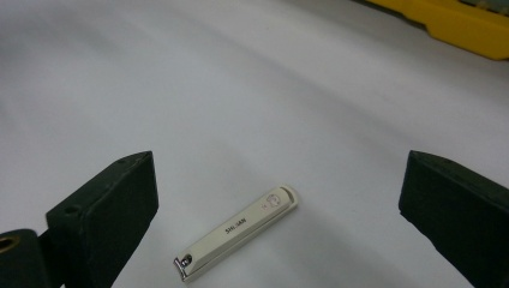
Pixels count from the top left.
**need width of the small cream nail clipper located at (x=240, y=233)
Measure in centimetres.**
1.4 centimetres.

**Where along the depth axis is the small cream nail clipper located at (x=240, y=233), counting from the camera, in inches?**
5.1 inches.

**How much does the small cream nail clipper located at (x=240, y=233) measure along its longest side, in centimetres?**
7.1 centimetres.

